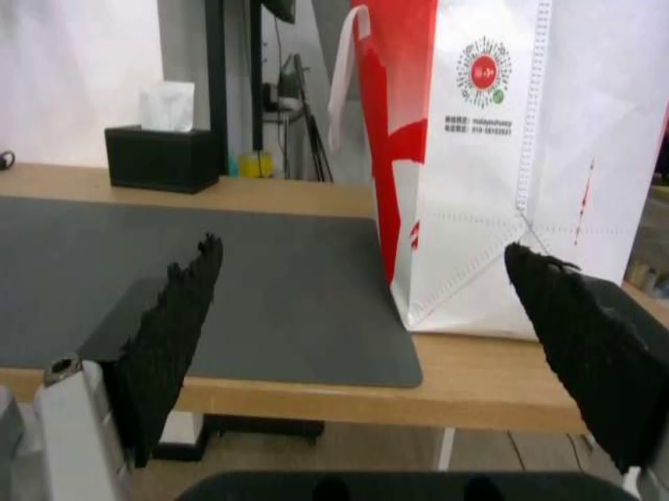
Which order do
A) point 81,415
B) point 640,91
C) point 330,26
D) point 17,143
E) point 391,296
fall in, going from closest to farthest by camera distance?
point 81,415
point 640,91
point 391,296
point 17,143
point 330,26

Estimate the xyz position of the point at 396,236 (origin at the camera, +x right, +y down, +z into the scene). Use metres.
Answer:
(0.066, -0.012, 0.360)

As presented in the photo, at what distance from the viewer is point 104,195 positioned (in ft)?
2.30

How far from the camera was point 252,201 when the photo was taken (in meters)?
0.72

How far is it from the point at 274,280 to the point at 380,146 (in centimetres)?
18.7

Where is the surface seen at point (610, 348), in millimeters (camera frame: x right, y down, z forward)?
(69, 18, 84)

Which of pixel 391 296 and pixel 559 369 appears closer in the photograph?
pixel 559 369

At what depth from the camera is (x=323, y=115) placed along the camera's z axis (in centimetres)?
301.5

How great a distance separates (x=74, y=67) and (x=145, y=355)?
106.0 cm

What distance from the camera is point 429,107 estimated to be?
0.31 metres

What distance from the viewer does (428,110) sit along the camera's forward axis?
0.31m

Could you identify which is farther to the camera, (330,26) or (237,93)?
(330,26)

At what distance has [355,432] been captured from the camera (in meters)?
1.29

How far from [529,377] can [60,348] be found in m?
0.45

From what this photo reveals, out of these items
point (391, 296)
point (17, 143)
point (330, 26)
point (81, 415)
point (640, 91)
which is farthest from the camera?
point (330, 26)

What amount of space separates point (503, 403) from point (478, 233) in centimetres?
11.9

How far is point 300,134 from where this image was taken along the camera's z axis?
268.8cm

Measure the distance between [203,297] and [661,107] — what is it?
39.2 cm

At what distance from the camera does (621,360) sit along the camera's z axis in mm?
81

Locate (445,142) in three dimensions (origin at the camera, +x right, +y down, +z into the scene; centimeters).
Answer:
(10.4, -7.7, 31.5)

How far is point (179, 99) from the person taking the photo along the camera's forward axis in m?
0.77

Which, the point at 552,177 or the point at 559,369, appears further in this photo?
the point at 552,177

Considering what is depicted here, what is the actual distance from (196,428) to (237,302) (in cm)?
98.2
